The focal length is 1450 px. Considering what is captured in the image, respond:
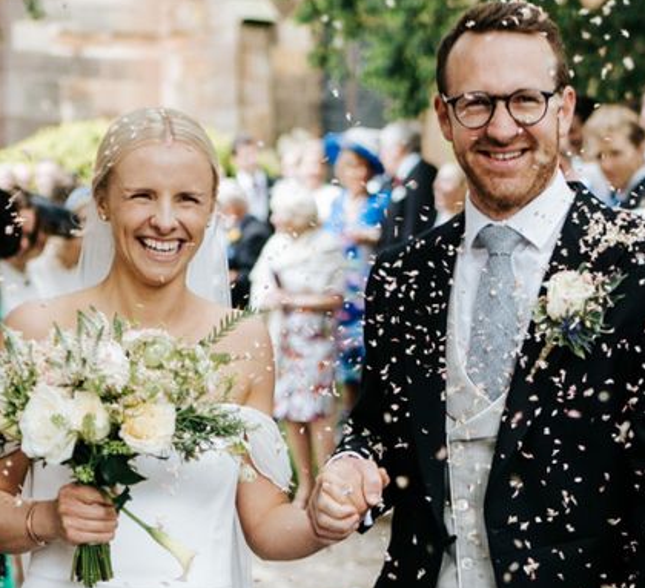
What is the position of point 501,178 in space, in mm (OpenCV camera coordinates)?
(388, -250, 3146)

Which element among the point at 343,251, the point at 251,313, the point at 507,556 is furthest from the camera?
the point at 343,251

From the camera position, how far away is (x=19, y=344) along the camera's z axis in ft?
10.9

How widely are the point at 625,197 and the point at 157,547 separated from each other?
3.74 m

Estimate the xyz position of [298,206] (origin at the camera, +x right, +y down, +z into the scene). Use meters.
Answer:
(-0.17, -0.64, 10.57)

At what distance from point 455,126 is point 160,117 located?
90 cm

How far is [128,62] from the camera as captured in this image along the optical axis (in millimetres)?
21234

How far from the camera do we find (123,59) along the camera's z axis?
2125 cm

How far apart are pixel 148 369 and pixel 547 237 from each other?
930 millimetres

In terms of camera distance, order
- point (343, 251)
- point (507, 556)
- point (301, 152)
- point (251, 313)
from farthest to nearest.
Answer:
point (301, 152) → point (343, 251) → point (251, 313) → point (507, 556)

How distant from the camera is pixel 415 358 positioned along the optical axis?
10.5ft

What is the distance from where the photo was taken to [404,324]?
3269 mm

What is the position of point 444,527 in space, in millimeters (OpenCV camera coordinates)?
(257, 491, 3057)

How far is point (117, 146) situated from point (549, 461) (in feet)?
4.55

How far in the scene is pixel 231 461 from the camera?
143 inches

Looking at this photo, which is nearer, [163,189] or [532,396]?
[532,396]

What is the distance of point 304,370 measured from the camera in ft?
32.5

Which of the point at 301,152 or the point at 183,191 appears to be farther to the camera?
the point at 301,152

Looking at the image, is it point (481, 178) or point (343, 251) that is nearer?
point (481, 178)

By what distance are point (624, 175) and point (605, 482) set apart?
4276 mm

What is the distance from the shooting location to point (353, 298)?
10126 mm

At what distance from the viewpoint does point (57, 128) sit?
20535 millimetres

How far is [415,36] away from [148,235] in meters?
8.74
